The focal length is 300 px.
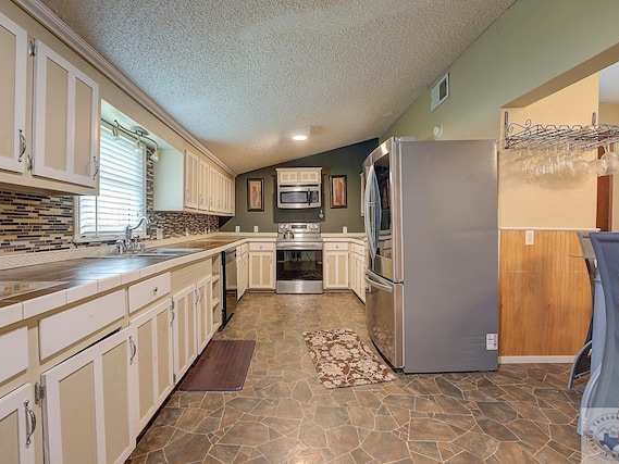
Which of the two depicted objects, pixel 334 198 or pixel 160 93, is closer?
pixel 160 93

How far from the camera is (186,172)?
312 cm

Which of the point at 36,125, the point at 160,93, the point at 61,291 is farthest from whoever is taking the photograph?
the point at 160,93

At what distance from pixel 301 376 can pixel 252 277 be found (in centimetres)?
286

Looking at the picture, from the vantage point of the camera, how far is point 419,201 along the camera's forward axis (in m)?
2.30

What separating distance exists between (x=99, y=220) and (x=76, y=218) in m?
0.25

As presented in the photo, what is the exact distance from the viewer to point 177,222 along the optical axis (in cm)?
366

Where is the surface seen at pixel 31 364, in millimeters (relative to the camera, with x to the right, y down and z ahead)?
(-845, 402, 862)

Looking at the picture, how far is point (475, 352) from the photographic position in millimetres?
2341

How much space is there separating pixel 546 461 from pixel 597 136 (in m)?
2.02

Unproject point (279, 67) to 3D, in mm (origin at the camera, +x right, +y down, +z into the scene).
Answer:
(-240, -1264, 2282)

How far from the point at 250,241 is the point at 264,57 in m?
3.25

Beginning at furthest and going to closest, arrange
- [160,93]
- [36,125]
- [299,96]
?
[299,96]
[160,93]
[36,125]

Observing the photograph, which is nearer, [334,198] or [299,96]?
[299,96]

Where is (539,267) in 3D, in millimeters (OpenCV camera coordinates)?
(1825, 287, 2468)

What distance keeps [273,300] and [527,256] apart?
315cm

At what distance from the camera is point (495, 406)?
1.90 metres

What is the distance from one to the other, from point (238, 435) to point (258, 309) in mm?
2420

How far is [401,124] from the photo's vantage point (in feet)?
14.1

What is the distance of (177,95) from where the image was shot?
7.62 feet

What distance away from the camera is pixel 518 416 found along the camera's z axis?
1801mm

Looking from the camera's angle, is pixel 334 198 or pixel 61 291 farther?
pixel 334 198

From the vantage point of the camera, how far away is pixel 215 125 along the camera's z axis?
3075 millimetres
